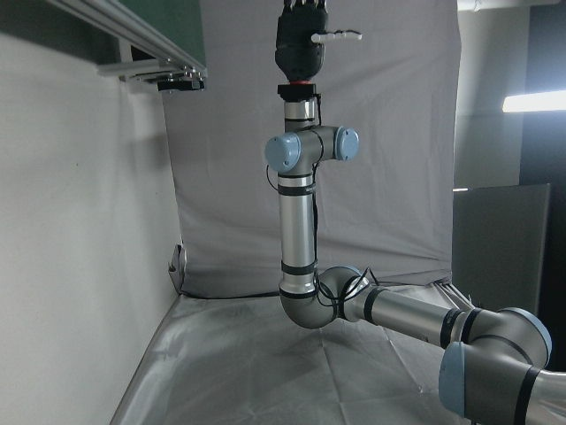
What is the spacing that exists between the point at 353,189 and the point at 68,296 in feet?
2.977

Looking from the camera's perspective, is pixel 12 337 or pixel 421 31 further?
pixel 421 31

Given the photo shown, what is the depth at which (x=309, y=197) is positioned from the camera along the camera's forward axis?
2.852 ft

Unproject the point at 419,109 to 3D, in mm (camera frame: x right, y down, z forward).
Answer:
(428, -325, 1291)

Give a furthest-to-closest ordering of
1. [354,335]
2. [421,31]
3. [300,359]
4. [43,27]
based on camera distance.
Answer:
[421,31] → [354,335] → [300,359] → [43,27]

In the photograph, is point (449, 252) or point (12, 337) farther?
point (449, 252)

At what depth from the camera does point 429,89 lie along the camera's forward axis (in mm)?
1280

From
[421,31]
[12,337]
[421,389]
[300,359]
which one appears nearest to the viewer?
[12,337]

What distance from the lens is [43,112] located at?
2.106 feet

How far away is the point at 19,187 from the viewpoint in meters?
0.571

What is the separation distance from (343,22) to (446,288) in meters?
0.918

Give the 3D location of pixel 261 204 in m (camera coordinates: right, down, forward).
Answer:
(-0.075, -0.026, 1.334)

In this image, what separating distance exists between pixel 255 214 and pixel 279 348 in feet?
1.506

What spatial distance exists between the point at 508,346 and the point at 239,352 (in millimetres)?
615

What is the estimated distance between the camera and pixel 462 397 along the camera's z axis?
0.651 metres

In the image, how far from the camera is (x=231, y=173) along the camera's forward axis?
51.87 inches

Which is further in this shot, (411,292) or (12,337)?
(411,292)

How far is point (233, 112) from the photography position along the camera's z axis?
127.9 cm

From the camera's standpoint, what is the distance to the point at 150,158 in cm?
113.5

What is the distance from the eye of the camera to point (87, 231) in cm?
75.0

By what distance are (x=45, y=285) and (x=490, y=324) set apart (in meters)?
0.760

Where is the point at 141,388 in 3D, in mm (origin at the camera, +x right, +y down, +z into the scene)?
(-308, 381, 884)

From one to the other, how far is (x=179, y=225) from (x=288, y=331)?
522mm
